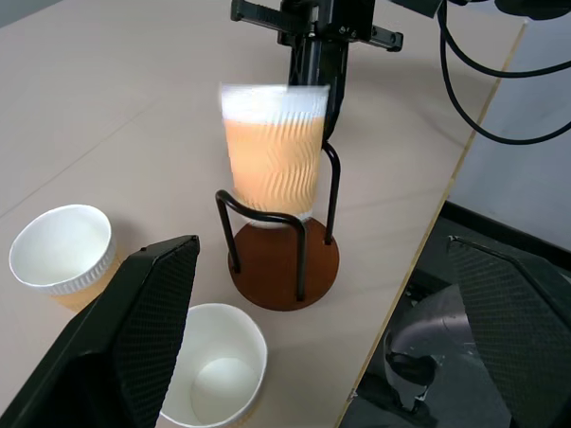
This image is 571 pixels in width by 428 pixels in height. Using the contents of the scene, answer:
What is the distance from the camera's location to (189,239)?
0.330 feet

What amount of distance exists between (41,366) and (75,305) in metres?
0.279

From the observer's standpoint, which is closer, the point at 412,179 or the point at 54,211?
the point at 54,211

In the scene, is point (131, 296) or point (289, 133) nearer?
point (131, 296)

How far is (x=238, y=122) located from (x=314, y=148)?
0.177 feet

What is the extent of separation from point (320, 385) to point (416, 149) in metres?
0.290

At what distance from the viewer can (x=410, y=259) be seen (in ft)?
1.172

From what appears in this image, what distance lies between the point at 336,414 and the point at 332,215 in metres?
0.158

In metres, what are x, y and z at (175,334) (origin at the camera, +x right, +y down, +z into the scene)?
(-0.025, 0.028, 0.085)

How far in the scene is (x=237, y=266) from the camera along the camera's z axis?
0.337 meters

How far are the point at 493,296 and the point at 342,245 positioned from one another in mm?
286

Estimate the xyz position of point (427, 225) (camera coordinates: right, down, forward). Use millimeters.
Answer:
(145, 12, 381)

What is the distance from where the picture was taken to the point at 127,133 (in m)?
0.483

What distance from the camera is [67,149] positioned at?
1.549 ft

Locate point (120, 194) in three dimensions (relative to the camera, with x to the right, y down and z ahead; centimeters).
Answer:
(-18.7, -2.2, 42.0)

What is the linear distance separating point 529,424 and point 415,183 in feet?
1.196

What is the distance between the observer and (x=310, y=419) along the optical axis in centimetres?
27.7

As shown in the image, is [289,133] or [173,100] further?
[173,100]

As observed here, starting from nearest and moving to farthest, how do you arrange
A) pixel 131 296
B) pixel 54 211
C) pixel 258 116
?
pixel 131 296
pixel 258 116
pixel 54 211

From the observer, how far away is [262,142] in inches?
9.31

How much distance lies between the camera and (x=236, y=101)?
8.92 inches

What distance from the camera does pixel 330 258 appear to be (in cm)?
35.2

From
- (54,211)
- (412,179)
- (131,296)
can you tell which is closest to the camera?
(131,296)
